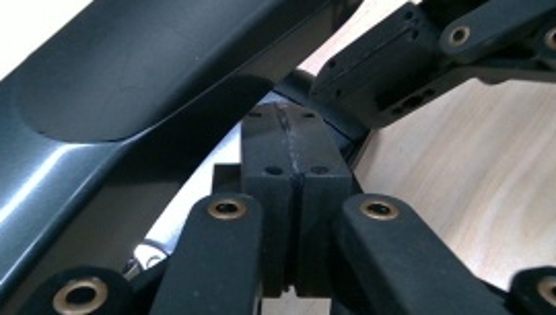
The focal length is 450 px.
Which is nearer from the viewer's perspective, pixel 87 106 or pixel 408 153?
pixel 87 106

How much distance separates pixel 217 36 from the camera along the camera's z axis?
0.072 m

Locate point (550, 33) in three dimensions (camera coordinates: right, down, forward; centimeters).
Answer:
(5.6, -2.6, 9.5)

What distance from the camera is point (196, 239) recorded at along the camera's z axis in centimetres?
6.5

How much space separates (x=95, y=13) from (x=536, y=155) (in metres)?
0.168

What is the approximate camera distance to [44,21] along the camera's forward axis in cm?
20.9

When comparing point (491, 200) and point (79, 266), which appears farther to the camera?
point (491, 200)

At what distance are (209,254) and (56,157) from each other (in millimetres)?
26

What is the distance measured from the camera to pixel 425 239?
0.067 meters

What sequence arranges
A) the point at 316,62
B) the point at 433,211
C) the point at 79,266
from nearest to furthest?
1. the point at 79,266
2. the point at 433,211
3. the point at 316,62

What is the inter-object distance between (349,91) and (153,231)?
0.081 m

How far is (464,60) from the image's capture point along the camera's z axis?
0.112 metres

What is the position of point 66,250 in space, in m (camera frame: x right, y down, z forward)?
(-0.029, 0.013, 0.059)

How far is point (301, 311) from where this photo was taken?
14.3 cm

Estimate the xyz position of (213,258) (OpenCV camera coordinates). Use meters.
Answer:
(-0.009, 0.014, 0.062)

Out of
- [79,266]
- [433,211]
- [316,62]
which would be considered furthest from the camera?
[316,62]

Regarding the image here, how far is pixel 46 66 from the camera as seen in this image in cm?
7.0

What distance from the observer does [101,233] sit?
0.063 metres

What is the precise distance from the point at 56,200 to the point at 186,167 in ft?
0.066

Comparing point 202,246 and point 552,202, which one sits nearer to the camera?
point 202,246

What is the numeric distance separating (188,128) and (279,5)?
0.087 ft

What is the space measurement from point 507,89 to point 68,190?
0.608ft

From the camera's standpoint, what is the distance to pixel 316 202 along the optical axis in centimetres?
8.0
